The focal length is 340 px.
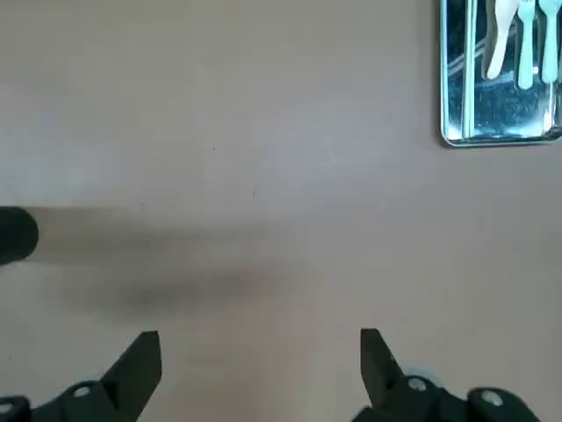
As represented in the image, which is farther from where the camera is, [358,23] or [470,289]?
[470,289]

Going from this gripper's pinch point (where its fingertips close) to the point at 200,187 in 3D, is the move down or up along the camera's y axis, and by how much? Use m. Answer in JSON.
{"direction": "up", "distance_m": 0.096}

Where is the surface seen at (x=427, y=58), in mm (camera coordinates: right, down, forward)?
(234, -249, 546)

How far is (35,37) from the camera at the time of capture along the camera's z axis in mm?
547

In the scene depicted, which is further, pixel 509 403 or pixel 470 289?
pixel 470 289

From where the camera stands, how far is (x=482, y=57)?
54.2cm

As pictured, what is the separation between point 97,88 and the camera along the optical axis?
0.55 m

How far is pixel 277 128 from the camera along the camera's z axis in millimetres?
557

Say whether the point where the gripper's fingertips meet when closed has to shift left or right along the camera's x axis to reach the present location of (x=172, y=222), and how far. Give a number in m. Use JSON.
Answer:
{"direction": "left", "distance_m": 0.176}

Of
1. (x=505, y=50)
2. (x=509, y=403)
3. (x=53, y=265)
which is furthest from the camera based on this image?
(x=53, y=265)

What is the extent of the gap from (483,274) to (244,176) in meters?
0.44

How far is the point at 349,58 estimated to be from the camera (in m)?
0.55

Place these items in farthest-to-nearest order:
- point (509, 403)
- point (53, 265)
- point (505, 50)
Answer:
point (53, 265) > point (505, 50) > point (509, 403)

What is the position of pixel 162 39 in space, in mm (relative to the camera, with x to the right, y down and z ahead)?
(-193, -280, 546)

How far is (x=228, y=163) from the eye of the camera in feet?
1.85

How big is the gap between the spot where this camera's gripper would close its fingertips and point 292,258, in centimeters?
42.2

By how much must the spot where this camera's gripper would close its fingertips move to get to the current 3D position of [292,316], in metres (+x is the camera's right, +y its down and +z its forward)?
(0.027, 0.125, 0.429)

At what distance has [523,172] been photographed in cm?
56.0

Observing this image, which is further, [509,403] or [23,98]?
[23,98]

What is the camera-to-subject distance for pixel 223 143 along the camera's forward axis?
0.56 m

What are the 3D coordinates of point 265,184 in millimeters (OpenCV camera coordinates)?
(-27, -47, 565)

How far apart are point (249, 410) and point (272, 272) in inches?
9.99

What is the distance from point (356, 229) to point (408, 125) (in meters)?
0.19

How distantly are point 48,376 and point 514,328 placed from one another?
0.82 m

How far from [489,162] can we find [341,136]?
25.0 centimetres

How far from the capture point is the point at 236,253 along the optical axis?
1.889 feet

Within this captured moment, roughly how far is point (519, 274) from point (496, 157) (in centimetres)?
20.3
